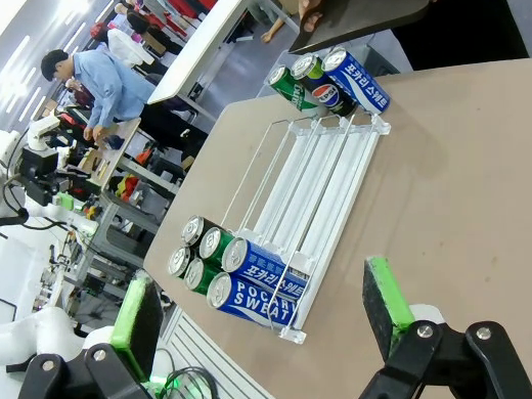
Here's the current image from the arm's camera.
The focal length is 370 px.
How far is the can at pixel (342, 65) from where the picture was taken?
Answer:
57.9 cm.
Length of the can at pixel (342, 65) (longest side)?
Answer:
13.6 cm.
